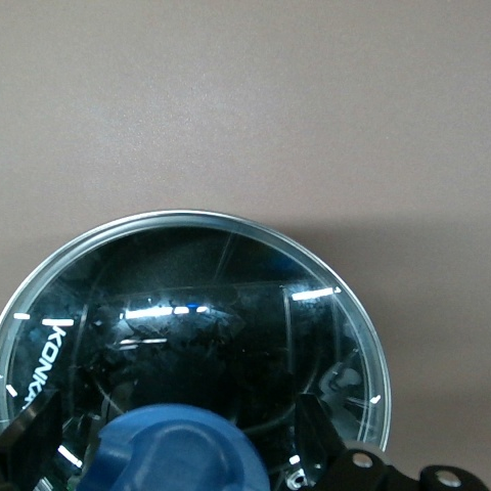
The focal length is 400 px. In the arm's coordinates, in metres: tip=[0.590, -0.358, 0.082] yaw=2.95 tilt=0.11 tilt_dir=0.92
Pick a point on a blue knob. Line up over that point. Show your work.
Blue knob: pixel (182, 455)
Where the gripper would land: (179, 399)
Error right in the image ≈ 0.006 m
Error up in the image ≈ 0.006 m (as if seen from straight overhead; perspective puts the point's pixel below the landing spot)
Image right, in the arm's axes = (cos(yaw), sin(yaw)) = (cos(2.95), sin(2.95)) = (-0.982, 0.190)
Image up, in the arm's axes = (-sin(yaw), cos(yaw)) = (-0.190, -0.982)
Move = error right × image right + error up × image up = 0.006 × (-0.982, 0.190) + 0.006 × (-0.190, -0.982) = (-0.007, -0.005) m
New position = tip + move = (0.590, -0.358) + (-0.007, -0.005) = (0.583, -0.363) m
Length of the move = √((-0.007)² + (-0.005)²) = 0.009 m
Lined up before the move (within 0.02 m)? 0.009 < 0.02, so yes
